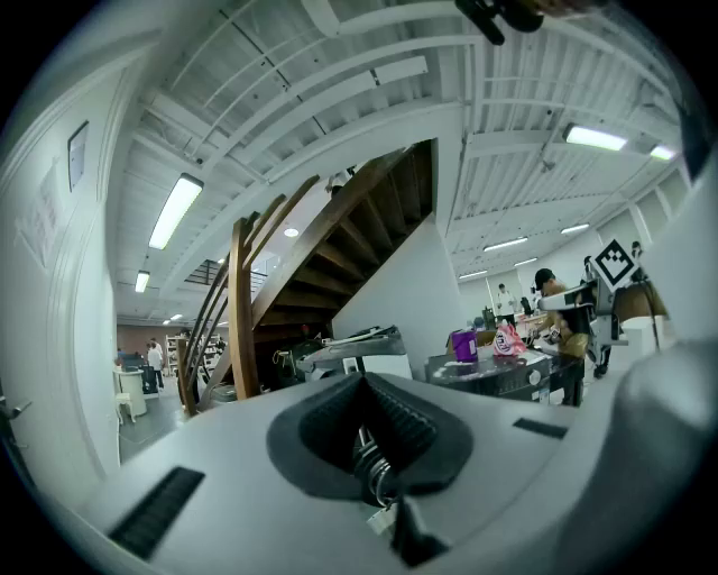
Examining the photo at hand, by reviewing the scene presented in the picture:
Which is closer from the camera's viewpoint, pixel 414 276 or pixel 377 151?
pixel 377 151

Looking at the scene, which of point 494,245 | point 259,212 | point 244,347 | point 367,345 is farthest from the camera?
point 494,245

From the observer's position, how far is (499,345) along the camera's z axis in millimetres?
763

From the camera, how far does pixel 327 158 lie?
1.026m

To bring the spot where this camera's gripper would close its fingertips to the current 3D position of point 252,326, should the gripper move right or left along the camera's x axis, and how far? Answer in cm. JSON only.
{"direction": "left", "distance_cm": 91.9}

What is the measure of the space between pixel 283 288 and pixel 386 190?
1154 mm

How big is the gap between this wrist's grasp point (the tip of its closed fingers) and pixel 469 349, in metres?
1.072

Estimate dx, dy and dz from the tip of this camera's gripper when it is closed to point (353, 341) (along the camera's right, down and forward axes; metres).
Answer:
(-0.038, 0.293, 0.971)

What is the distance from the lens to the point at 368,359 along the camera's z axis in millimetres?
895

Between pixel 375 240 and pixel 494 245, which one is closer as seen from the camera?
pixel 375 240

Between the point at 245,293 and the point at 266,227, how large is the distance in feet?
1.965

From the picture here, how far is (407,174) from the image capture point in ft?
4.234

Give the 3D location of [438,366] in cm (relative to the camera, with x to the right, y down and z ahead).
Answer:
(47.5, 46.2, 90.2)

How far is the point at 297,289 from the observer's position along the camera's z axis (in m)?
1.596

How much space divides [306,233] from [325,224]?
0.552ft

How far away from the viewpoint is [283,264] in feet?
4.050

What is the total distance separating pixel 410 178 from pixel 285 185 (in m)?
1.087

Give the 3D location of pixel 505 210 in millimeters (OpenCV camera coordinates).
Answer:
(2541, -1369, 2211)

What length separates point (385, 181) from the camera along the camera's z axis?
1183mm

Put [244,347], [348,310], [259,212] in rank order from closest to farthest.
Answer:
[244,347] < [259,212] < [348,310]

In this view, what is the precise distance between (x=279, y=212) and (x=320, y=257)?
0.504 meters

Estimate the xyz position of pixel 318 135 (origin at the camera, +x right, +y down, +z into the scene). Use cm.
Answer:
(-31.0, -118.4, 100.7)

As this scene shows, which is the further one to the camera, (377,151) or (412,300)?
(412,300)

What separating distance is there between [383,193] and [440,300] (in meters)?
1.411

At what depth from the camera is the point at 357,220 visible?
1441 mm

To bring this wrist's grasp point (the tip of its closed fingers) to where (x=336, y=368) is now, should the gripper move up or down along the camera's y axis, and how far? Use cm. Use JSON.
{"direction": "down", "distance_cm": 40.1}

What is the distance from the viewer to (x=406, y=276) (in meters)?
2.125
